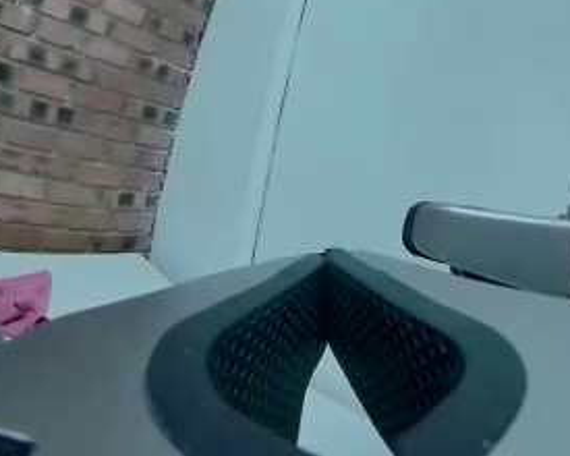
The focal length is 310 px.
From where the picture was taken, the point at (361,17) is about 46 cm away.
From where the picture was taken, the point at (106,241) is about 85 cm away.
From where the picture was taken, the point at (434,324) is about 7 cm away.
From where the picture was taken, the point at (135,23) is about 66 cm away.
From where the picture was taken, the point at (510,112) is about 33 cm away.
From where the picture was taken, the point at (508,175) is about 35 cm away.
